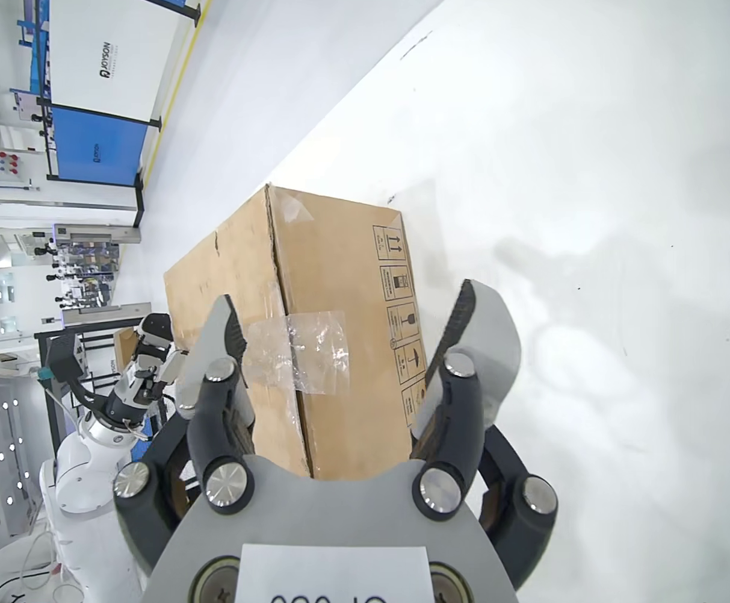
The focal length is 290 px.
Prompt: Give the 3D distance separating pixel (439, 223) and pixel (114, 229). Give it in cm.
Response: About 526.8 cm.

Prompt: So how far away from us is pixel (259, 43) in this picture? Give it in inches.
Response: About 59.0 in.

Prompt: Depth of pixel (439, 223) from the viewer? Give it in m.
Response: About 0.279 m.

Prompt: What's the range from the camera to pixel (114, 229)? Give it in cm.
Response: About 380.5 cm.

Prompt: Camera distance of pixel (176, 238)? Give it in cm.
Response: About 295.3 cm.

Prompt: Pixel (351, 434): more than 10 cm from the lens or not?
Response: Yes.

